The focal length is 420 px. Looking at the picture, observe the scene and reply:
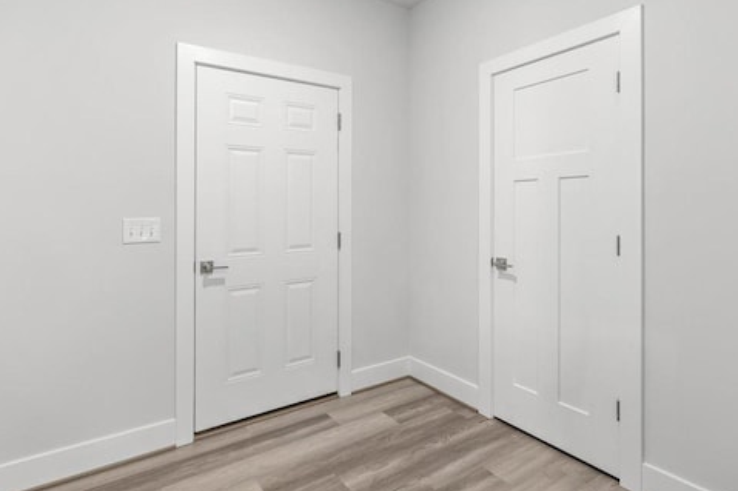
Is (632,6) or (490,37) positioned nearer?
(632,6)

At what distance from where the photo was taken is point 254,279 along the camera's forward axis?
258cm

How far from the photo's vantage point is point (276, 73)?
99.8 inches

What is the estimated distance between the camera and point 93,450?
2.12m

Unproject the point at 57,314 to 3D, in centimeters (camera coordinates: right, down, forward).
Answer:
(-149, 32, 201)

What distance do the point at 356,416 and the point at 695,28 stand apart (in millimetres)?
2604

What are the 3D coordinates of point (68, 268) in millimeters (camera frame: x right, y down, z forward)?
(-1452, 104, 2015)

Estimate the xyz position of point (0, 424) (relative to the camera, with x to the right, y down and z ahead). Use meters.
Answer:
(-1.64, 0.79, 1.91)

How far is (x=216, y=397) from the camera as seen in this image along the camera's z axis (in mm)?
2489

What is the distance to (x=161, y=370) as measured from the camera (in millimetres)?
2298

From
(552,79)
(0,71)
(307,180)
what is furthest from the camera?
(307,180)

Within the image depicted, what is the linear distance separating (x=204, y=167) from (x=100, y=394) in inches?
50.2

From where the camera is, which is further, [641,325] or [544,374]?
[544,374]

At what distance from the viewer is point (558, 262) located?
2.25 metres

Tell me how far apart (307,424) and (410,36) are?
2.84m

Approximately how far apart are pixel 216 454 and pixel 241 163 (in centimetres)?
160

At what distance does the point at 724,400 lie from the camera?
1.70 metres

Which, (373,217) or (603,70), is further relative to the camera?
(373,217)

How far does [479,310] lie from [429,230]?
70 centimetres

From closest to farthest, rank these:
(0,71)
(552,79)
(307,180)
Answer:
(0,71) → (552,79) → (307,180)

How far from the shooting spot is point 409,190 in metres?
3.25

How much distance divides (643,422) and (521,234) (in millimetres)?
1037

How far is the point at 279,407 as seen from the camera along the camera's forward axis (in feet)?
8.98
